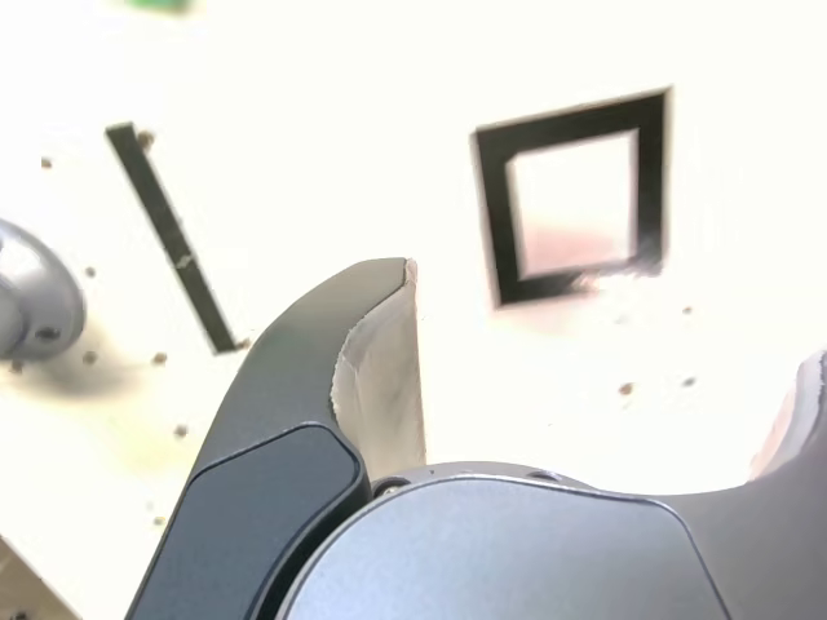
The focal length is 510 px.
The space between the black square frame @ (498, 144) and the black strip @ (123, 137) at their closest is 17.3 cm.
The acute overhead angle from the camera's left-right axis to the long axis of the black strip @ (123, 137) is 77 degrees.
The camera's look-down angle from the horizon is 60 degrees.
